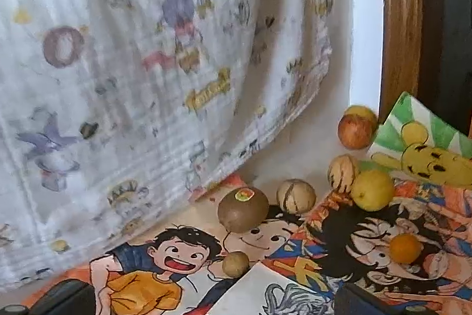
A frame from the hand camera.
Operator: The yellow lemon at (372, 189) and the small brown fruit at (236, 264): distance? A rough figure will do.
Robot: 209 mm.
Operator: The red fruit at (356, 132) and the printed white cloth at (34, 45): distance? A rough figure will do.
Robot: 529 mm.
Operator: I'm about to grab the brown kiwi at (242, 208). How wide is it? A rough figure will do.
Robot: 63 mm.
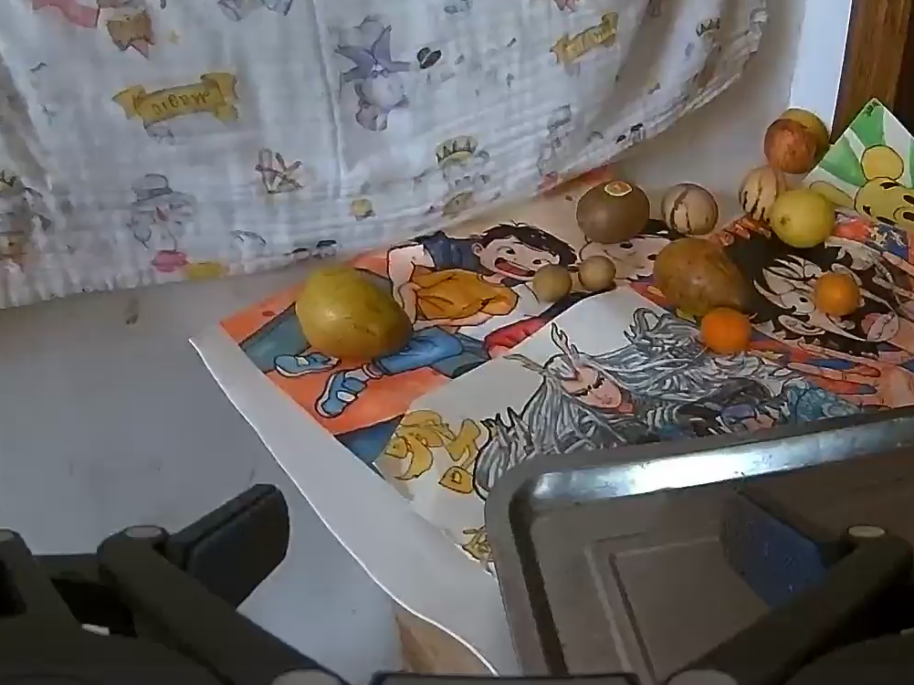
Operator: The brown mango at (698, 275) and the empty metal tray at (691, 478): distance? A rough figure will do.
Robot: 168 mm.
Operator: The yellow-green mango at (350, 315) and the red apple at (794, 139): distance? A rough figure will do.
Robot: 570 mm.
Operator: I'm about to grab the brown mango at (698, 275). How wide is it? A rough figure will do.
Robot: 51 mm.
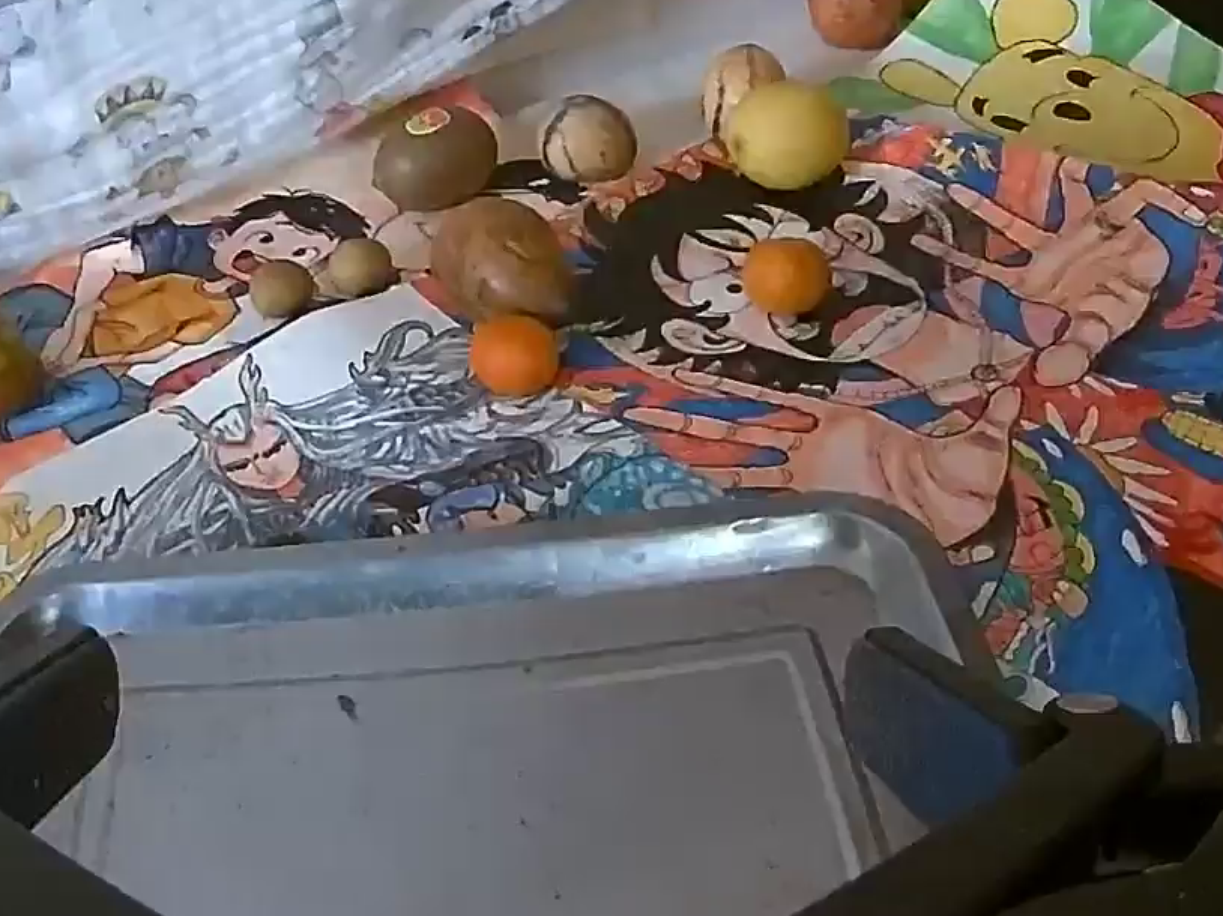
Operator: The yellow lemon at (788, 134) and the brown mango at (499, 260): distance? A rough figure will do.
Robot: 175 mm.
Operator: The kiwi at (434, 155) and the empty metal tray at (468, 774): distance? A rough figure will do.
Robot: 331 mm.
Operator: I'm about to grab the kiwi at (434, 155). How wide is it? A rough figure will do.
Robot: 62 mm.
